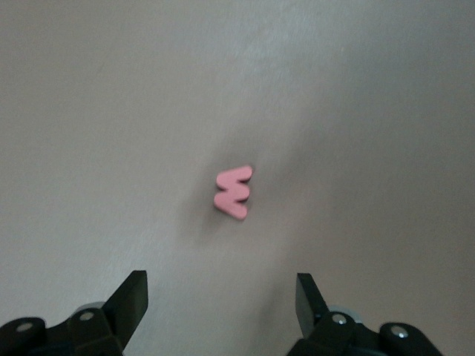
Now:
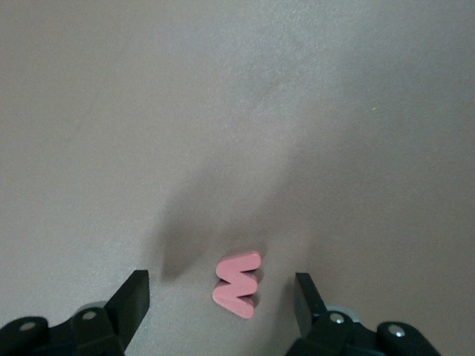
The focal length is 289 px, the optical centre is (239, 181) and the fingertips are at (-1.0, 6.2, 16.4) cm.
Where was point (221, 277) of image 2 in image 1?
[221, 186]
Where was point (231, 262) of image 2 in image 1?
[228, 175]
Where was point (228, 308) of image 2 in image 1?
[226, 211]
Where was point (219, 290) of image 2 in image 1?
[218, 197]
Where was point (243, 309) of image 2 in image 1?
[238, 212]
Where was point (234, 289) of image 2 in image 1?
[231, 196]
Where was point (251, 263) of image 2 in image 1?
[245, 175]
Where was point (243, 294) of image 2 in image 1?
[238, 200]
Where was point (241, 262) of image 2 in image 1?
[236, 174]
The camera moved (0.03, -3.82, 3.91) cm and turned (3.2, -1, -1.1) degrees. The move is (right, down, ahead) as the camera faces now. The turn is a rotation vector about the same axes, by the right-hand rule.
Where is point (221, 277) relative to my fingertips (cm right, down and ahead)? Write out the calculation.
Same point in image 1: (221, 186)
Lens distortion: small
Corrected for the turn = (221, 186) rotated by (-3.2, 1, 1.1) degrees = (226, 202)
Shift in y = 202 - 277 = -75 px
Pixels from centre = 202 - 181 = 21 px
Depth = (focal length * move down - pixels from centre * move ahead) / shift = (289 * (-3.82) - 21 * 3.91) / (-75) = (-1103.98 - 82.11) / (-75) = -1186.09 / (-75) = 15.8 cm
Right of the camera = (x - centre x) * depth / focal length = (221 - 239) * 15.8 / 289 = -1.0 cm
Down from the camera = (y - centre y) * depth / focal length = (277 - 181) * 15.8 / 289 = 5.2 cm
Offset = (right, down, depth) - fingertips = (-1.0, 5.2, 15.8) - (-1.0, 6.2, 16.4) = (0.0, -1.0, -0.6) cm
Would closing now pinch that exact spot? maybe
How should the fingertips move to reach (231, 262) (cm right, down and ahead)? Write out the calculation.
Same point in image 1: (228, 175)
Lens distortion: small
Corrected for the turn = (228, 175) rotated by (-3.2, 1, 1.1) degrees = (233, 191)
Shift in y = 191 - 262 = -71 px
Pixels from centre = 191 - 181 = 10 px
Depth = (focal length * move down - pixels from centre * move ahead) / shift = (289 * (-3.82) - 10 * 3.91) / (-71) = (-1103.98 - 39.1) / (-71) = -1143.08 / (-71) = 16.1 cm
Right of the camera = (x - centre x) * depth / focal length = (231 - 239) * 16.1 / 289 = -0.4 cm
Down from the camera = (y - centre y) * depth / focal length = (262 - 181) * 16.1 / 289 = 4.5 cm
Offset = (right, down, depth) - fingertips = (-0.4, 4.5, 16.1) - (-1.0, 6.2, 16.4) = (0.6, -1.7, -0.3) cm
Would closing now pinch that exact spot? maybe
